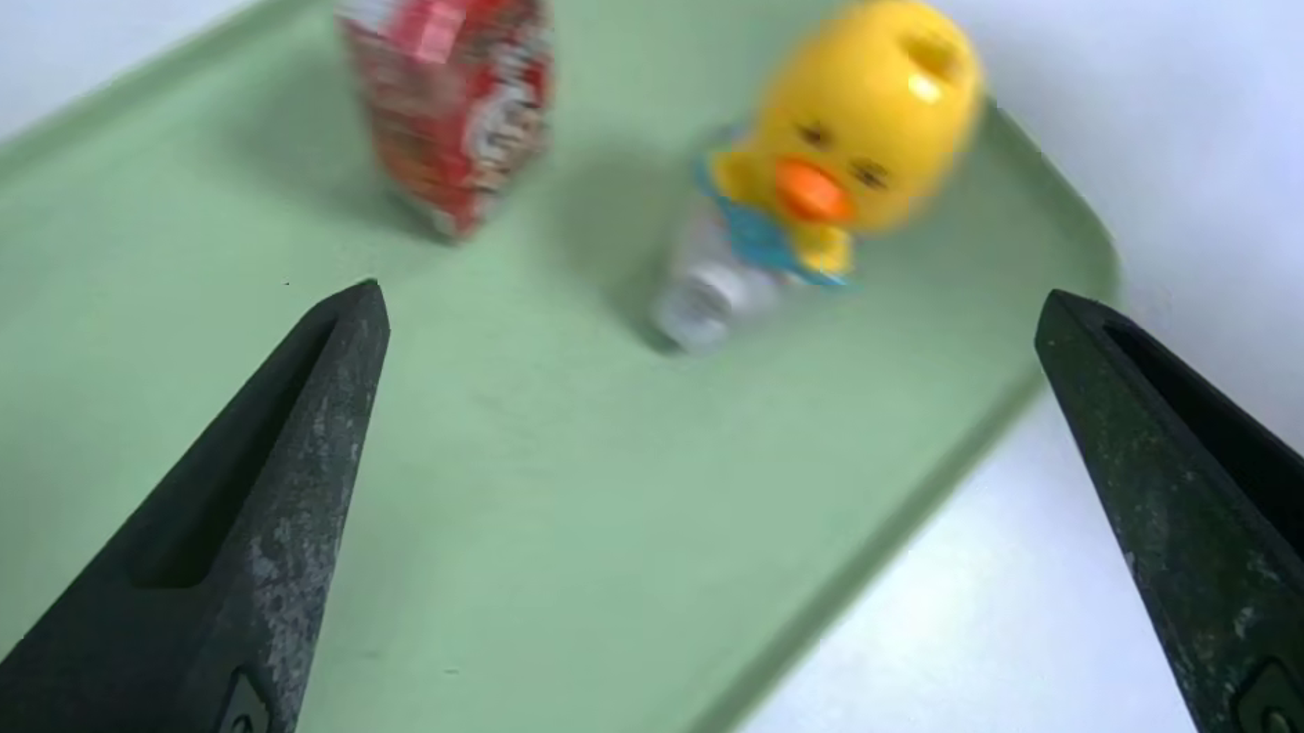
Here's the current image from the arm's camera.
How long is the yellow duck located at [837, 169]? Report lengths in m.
0.073 m
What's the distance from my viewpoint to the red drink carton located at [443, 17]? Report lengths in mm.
209 mm
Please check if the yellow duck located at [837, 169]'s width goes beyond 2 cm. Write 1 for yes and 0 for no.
1
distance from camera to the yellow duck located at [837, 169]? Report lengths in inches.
8.4 in
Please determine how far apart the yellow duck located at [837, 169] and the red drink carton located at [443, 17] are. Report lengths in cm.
10.0 cm
